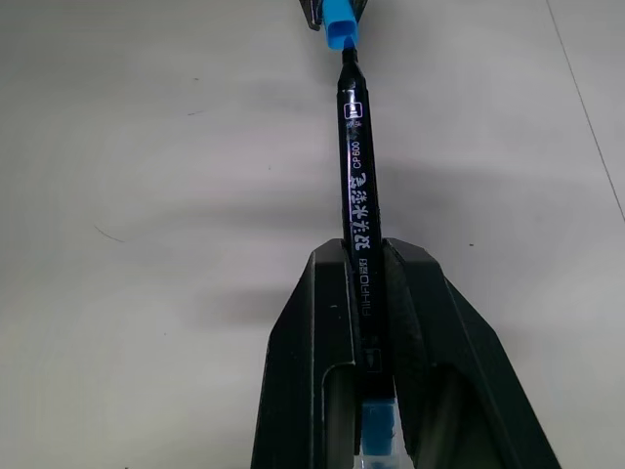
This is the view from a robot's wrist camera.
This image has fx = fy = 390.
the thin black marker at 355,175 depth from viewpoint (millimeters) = 96
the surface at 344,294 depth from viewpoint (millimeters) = 70
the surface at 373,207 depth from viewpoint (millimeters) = 94
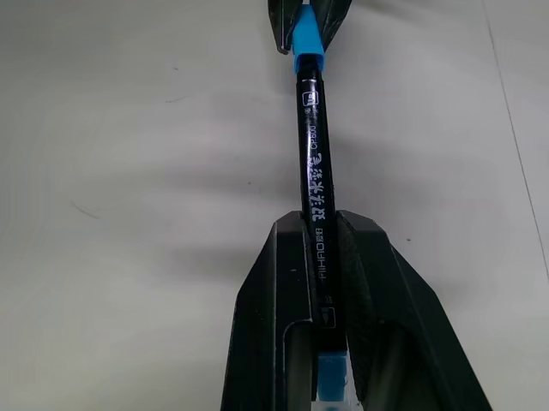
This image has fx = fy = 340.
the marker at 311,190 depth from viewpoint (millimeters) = 94
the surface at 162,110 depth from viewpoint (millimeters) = 176
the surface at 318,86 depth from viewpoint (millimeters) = 105
